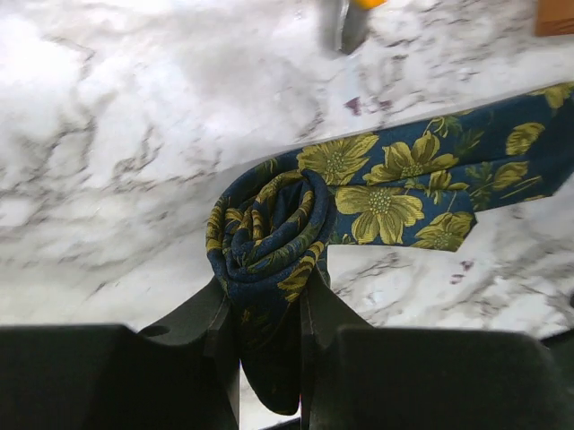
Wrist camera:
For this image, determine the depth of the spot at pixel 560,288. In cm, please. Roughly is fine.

Approx. 27 cm

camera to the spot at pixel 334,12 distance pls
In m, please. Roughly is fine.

Approx. 0.16 m

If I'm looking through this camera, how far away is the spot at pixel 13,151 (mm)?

Approx. 148 mm

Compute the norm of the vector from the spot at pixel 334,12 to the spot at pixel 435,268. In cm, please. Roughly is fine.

Approx. 16 cm

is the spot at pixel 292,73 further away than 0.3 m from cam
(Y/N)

N

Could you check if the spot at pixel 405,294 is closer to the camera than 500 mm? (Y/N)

Y

